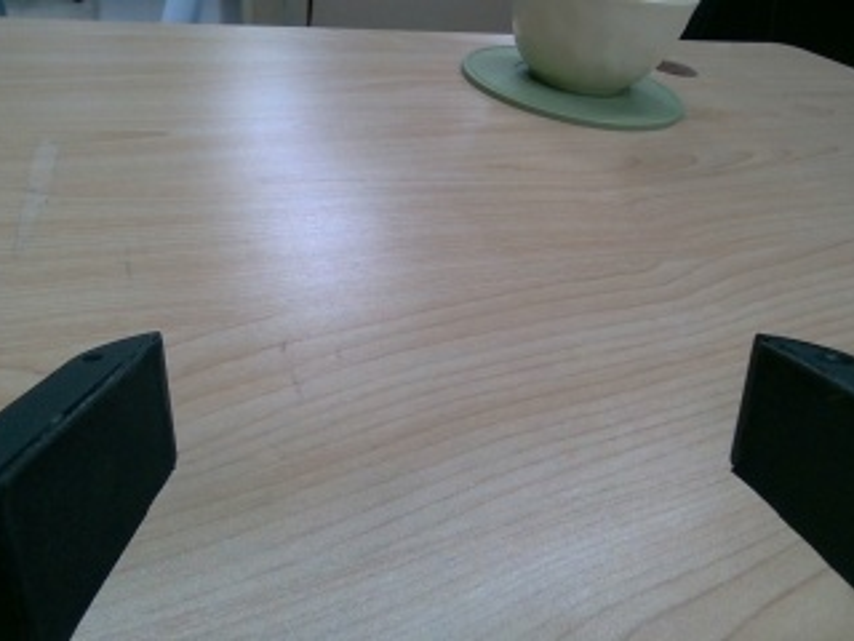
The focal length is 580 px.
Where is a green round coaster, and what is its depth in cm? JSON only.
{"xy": [647, 108], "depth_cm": 39.4}
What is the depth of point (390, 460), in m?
0.15
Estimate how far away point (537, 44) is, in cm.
37.6
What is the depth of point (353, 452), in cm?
15.4
